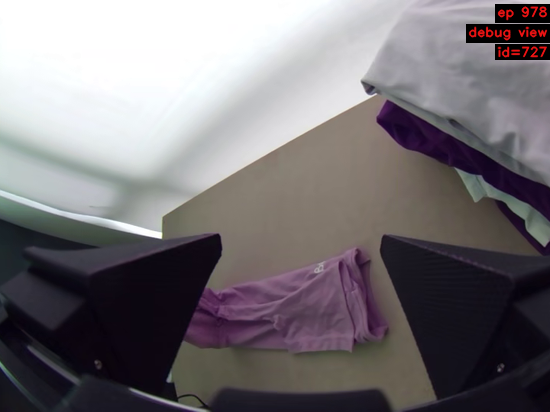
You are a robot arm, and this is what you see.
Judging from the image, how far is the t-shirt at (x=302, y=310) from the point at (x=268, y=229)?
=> 7.5 in
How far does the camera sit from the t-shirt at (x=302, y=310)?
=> 15.9 in
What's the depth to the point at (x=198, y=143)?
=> 25.7 in
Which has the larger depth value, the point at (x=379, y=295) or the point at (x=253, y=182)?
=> the point at (x=253, y=182)
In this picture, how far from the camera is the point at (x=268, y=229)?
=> 21.2 in
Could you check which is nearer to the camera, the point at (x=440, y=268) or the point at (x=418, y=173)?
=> the point at (x=440, y=268)
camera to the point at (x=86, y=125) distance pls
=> 20.0 in
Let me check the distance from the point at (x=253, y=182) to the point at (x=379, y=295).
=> 14.6 in
